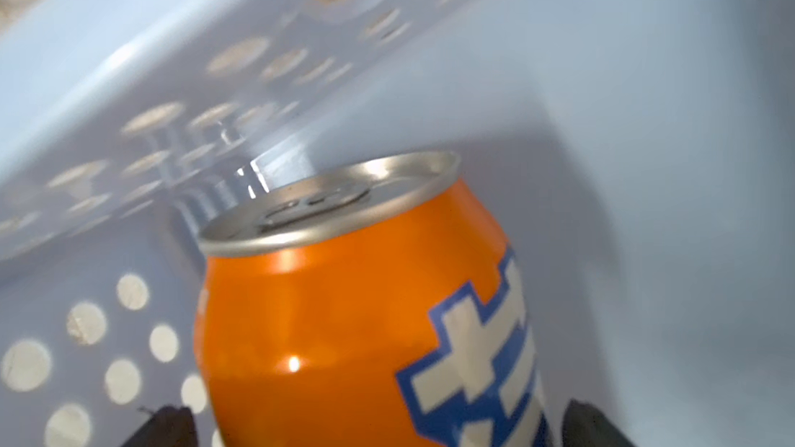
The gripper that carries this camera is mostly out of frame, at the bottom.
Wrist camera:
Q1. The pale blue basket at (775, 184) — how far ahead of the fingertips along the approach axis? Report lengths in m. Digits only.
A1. 0.037

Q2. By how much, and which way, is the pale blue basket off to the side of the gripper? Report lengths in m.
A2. 0.092 to the right

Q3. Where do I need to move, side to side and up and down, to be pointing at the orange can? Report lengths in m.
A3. 0.002 to the left and 0.031 up

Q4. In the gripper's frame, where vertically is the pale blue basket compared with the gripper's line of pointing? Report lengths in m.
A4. 0.031 up

